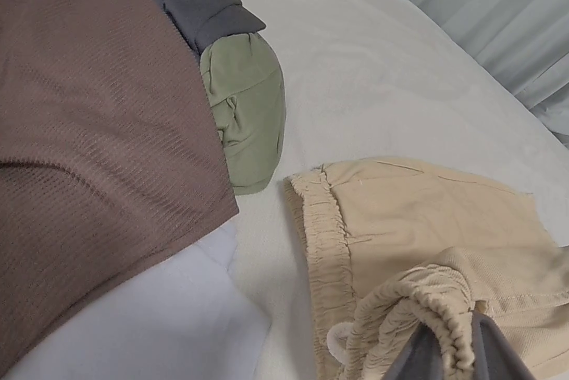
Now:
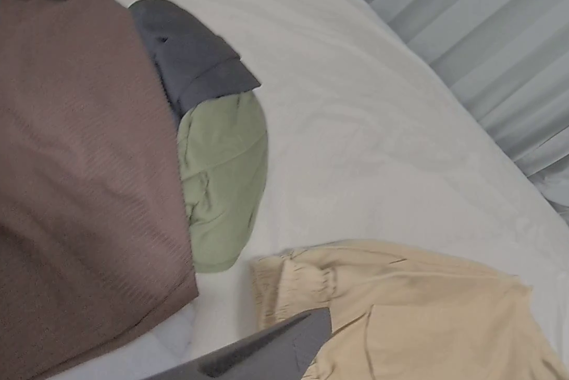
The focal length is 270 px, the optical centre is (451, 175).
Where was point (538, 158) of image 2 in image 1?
[538, 90]
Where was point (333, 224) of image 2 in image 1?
[354, 145]
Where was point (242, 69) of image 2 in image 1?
[246, 13]
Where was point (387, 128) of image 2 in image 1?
[389, 63]
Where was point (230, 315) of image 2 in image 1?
[270, 230]
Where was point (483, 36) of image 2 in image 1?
out of view
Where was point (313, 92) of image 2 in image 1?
[313, 33]
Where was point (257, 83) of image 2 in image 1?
[262, 24]
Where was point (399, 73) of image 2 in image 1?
[391, 15]
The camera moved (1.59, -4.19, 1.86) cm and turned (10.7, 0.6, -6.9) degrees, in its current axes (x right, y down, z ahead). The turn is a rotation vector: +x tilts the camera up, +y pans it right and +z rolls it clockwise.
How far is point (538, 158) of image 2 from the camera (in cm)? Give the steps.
Match in image 1: (538, 90)
Lens distortion: small
Without the rotation = (538, 90) rotated by (-10.7, -0.6, 6.9) degrees = (538, 153)
Disparity in y = 153 - 158 = -5 px, too small to triangulate
Depth ≈ 132.6 cm
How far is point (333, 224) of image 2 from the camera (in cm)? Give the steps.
Match in image 1: (354, 145)
Lens distortion: too large to triangulate
Depth ≈ 26.0 cm
